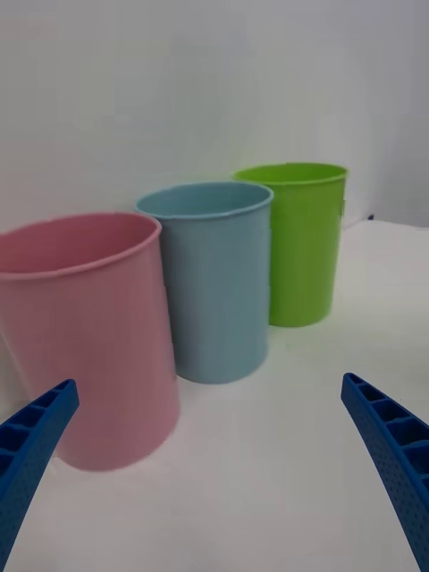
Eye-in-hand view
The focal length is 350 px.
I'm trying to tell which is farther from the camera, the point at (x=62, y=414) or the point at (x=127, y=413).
The point at (x=127, y=413).
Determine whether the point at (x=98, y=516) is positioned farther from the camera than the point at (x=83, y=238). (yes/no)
No.
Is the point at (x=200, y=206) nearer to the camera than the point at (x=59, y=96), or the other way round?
The point at (x=59, y=96).
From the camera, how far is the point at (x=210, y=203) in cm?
About 48.6 centimetres.
